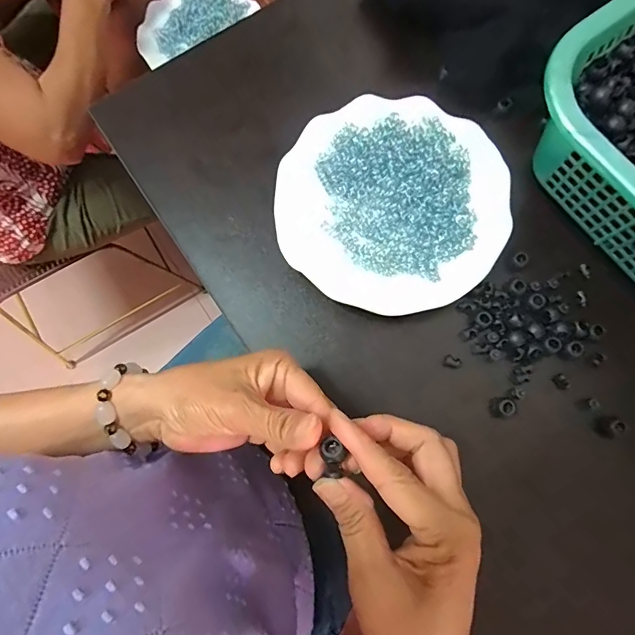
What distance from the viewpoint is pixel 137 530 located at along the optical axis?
218 millimetres

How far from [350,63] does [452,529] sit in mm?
415

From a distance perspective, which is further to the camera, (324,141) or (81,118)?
(81,118)

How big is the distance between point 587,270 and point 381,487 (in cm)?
25.8

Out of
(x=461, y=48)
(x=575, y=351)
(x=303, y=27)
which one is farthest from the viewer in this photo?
(x=303, y=27)

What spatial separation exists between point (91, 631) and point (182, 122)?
0.366 m

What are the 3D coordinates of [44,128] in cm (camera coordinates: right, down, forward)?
(-31.9, -22.0, 49.3)

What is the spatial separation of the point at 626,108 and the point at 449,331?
20.1 cm

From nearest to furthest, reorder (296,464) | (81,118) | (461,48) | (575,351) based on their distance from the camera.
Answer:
(296,464), (575,351), (461,48), (81,118)

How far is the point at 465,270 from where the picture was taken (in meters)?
0.331

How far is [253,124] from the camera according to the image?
0.376 m

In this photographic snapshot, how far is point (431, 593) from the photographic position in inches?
7.74

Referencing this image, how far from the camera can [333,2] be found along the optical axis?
0.416m

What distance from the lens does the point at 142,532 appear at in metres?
0.220

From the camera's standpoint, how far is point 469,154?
0.352 m

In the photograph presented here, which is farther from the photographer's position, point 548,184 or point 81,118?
point 81,118

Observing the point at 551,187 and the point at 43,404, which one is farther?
the point at 551,187

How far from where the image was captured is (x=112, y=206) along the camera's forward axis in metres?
0.698

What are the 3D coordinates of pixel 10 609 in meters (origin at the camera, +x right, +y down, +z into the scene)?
(-0.116, 0.110, 0.159)

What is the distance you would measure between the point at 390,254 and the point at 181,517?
0.791 feet

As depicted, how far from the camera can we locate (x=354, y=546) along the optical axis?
216 millimetres

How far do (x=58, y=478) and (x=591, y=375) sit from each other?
36.3 centimetres

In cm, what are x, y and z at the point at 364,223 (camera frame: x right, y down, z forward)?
(4.0, -7.8, 35.2)
